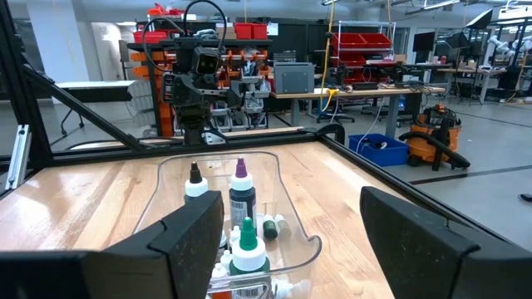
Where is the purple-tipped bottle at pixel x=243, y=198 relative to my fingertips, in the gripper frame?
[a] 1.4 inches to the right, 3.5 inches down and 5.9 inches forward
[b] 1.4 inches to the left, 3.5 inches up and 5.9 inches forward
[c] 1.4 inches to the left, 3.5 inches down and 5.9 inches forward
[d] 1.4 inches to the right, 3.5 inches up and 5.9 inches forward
c
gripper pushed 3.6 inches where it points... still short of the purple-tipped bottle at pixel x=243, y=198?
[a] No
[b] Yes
b
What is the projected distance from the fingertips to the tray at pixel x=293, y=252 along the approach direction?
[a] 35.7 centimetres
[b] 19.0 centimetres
b
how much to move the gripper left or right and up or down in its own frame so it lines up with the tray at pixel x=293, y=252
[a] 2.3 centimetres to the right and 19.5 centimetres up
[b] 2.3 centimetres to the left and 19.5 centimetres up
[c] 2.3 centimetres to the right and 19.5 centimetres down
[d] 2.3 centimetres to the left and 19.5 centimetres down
c
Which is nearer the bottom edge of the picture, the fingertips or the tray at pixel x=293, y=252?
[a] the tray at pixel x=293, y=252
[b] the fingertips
a
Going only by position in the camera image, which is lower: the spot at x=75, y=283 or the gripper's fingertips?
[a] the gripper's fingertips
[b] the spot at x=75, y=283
b
